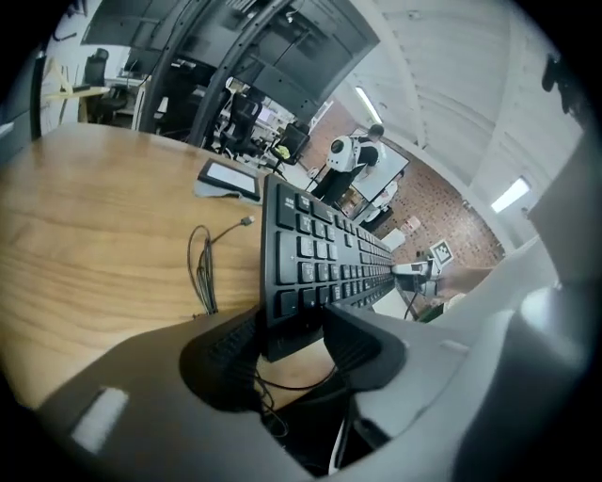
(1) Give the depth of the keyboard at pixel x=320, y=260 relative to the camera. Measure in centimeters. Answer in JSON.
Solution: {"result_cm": 11.1}
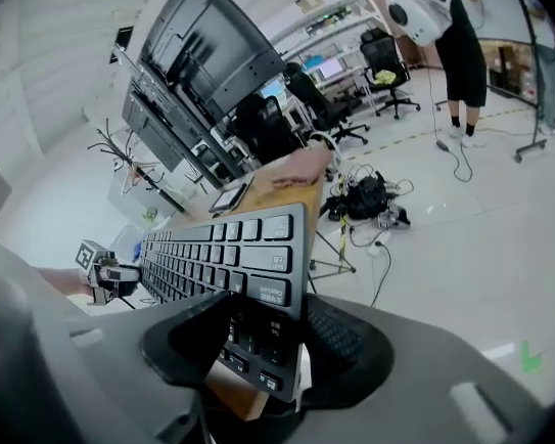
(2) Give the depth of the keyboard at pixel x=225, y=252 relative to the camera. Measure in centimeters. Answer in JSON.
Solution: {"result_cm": 10.8}
